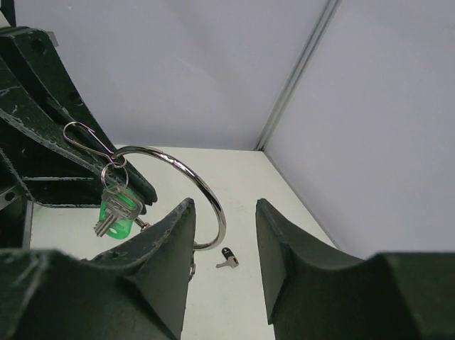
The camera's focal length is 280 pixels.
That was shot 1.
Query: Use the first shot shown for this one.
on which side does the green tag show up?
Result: Left
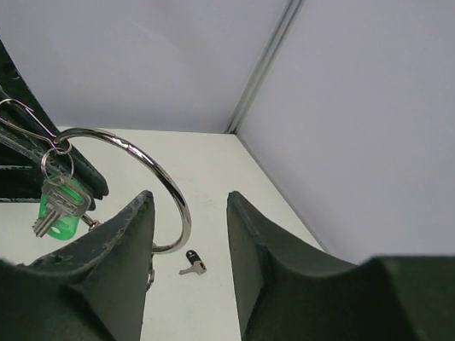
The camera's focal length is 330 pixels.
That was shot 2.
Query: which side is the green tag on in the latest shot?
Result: Left
